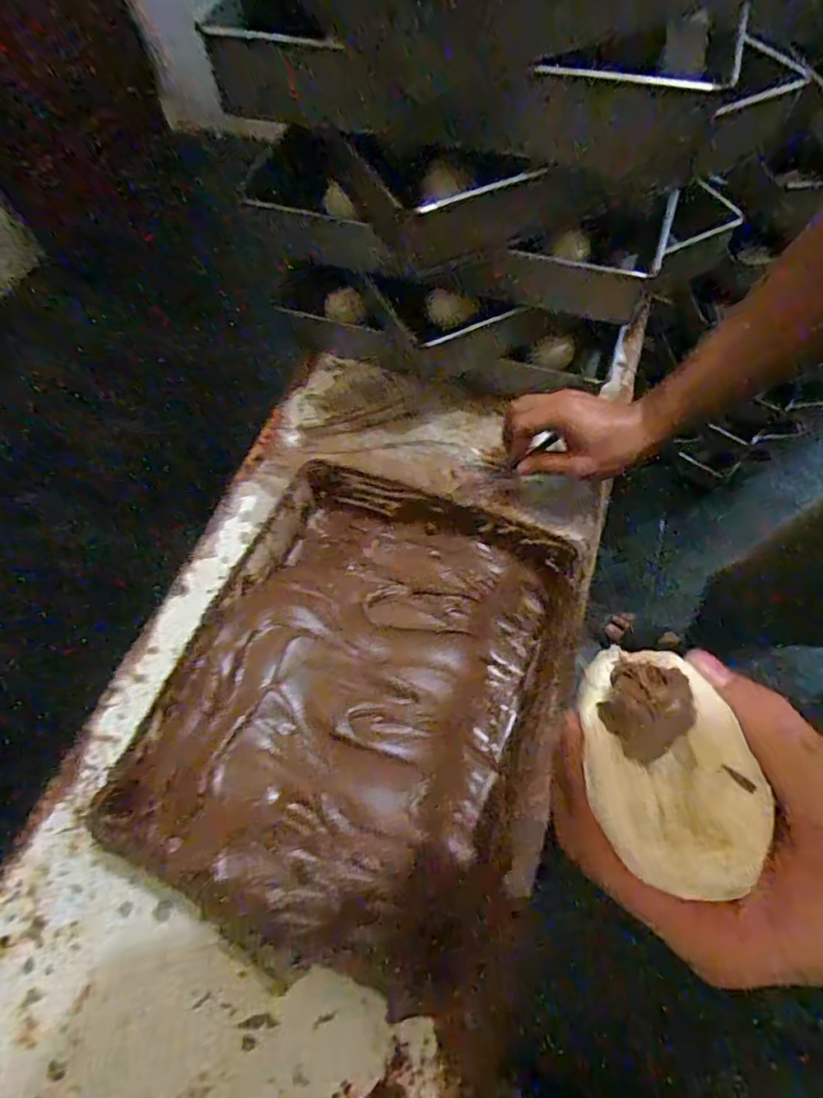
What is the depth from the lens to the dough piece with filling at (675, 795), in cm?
18.5
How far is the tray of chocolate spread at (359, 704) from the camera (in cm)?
46.4
